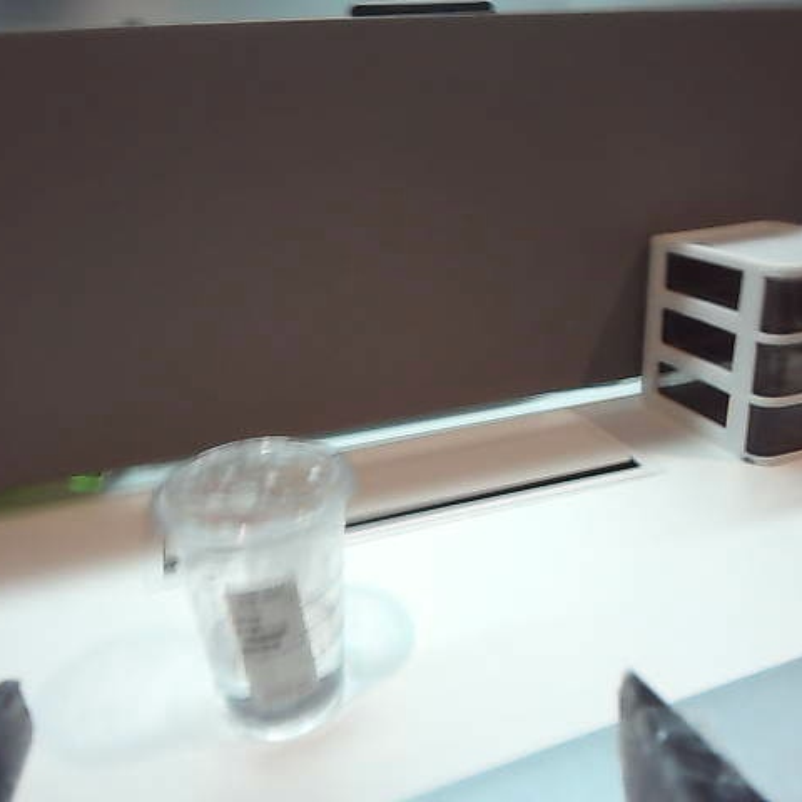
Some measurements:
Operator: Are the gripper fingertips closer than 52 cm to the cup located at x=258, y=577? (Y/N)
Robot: Y
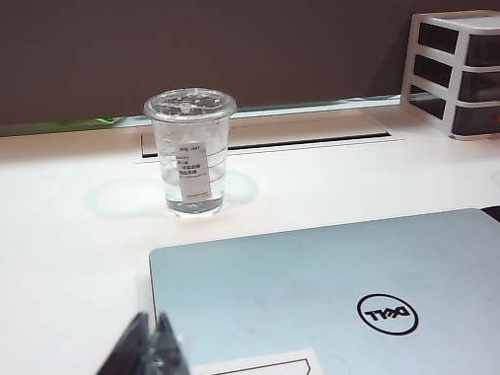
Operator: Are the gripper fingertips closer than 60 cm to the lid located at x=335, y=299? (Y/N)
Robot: Y
